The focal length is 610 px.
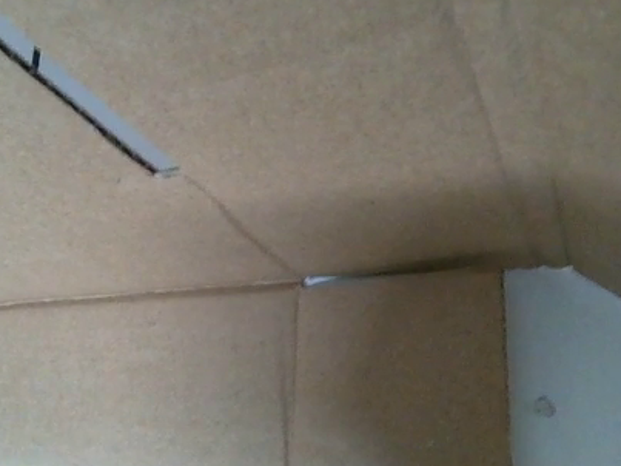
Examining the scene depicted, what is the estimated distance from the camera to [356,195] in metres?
0.10

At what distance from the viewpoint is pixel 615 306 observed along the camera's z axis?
0.382 ft

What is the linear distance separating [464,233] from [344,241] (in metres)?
0.02

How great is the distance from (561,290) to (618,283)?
0.01m

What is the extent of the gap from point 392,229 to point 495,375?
0.04 meters

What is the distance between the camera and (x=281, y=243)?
125 millimetres

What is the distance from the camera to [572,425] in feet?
0.37

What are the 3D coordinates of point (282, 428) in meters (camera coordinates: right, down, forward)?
(-0.006, 0.045, 0.138)

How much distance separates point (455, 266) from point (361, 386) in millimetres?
33

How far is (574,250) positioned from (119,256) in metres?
0.10

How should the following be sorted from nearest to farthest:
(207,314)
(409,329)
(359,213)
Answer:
(359,213) → (409,329) → (207,314)

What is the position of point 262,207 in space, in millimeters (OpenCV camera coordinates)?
(-9, -4, 111)

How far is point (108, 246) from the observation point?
5.28 inches

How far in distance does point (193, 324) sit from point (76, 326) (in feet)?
0.14

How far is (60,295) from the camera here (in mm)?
171

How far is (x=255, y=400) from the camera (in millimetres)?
143

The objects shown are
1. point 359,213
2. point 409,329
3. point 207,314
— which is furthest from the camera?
point 207,314

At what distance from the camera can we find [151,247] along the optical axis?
0.13 m

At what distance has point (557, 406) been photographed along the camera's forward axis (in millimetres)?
115

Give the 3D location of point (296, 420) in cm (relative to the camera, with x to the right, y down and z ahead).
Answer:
(-0.3, 4.3, 13.7)

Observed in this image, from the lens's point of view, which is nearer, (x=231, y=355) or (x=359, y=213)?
(x=359, y=213)

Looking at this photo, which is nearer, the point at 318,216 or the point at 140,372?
the point at 318,216
